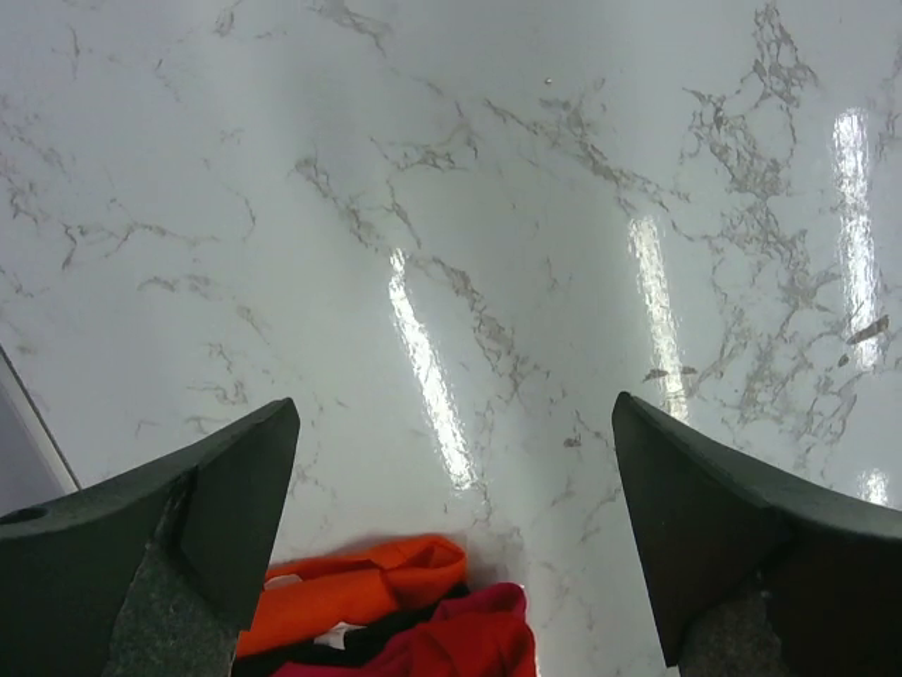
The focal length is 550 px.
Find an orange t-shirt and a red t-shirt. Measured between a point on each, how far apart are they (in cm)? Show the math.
Orange t-shirt: pixel (353, 601), depth ~ 32.6 cm
Red t-shirt: pixel (457, 642), depth ~ 30.0 cm
Gap in the image plane ~ 6.3 cm
Depth gap = 32.6 - 30.0 = 2.6 cm
Straight-line distance = sqrt(gap in the image plane**2 + depth gap**2) = sqrt(6.3**2 + 2.6**2) = 6.8 cm
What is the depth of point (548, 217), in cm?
29.1
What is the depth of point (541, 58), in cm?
26.8
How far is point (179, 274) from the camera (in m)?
0.29
